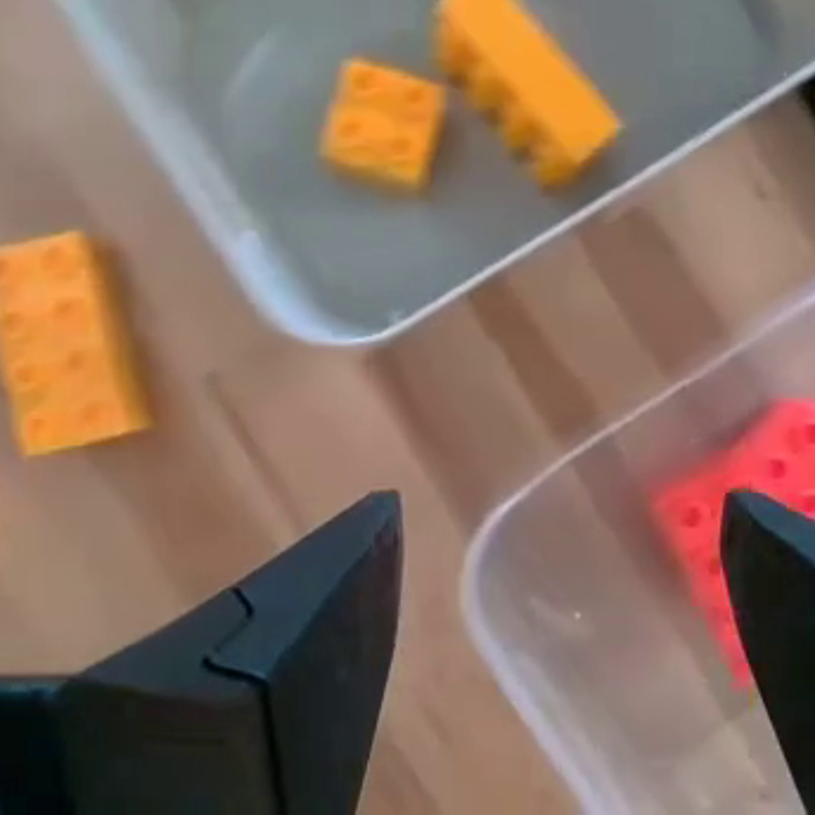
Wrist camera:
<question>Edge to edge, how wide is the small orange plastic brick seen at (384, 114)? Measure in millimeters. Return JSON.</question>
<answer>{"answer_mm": 34}</answer>
